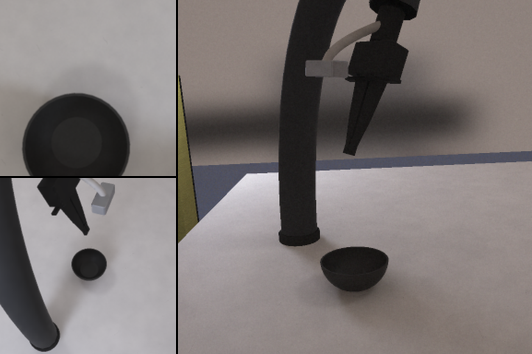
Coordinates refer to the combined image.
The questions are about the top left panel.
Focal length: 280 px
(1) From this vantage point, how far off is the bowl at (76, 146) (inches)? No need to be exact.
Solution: Around 13 in.
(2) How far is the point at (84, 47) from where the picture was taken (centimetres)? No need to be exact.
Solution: I'd say 35 cm.
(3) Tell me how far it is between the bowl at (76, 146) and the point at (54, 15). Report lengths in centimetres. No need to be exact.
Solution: 17 cm
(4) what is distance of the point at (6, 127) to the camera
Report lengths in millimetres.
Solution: About 337 mm.
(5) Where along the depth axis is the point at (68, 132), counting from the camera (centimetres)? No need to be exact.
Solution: That's 33 cm.
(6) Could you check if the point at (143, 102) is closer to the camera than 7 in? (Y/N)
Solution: N
